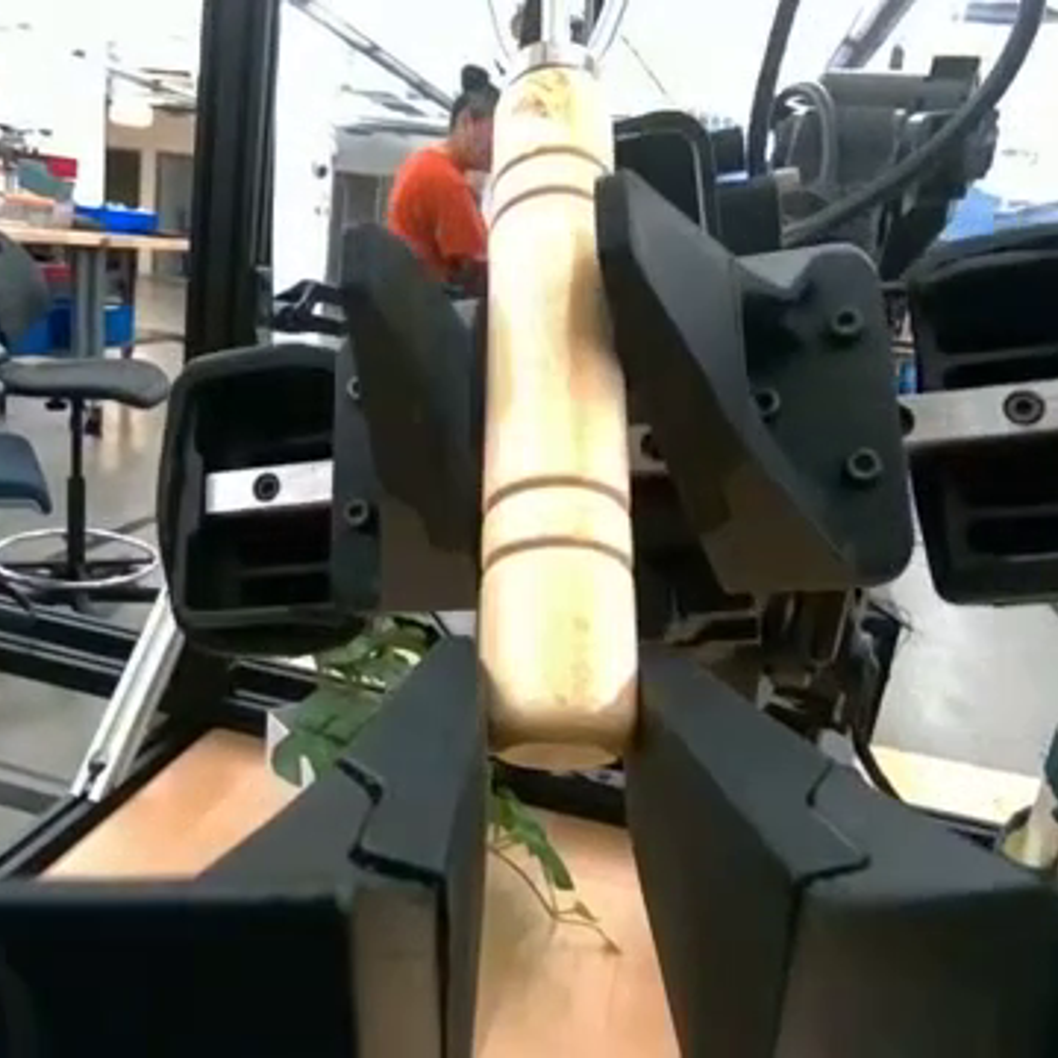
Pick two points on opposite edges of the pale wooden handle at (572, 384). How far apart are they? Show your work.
Physical span ≈ 1.6 cm
Endpoints: (486, 384), (624, 384)
Span in the image = 624 - 486 = 138 px
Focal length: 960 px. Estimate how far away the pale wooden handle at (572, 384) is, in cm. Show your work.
Distance = focal length * physical span / span in the image = 960 * 1.6 / 138 = 11.1 cm
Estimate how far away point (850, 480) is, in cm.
14.6
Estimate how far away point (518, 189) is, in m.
0.123
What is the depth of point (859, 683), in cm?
51.6
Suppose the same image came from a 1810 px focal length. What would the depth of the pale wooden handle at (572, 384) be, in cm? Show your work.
Distance = focal length * physical span / span in the image = 1810 * 1.6 / 138 = 21.0 cm
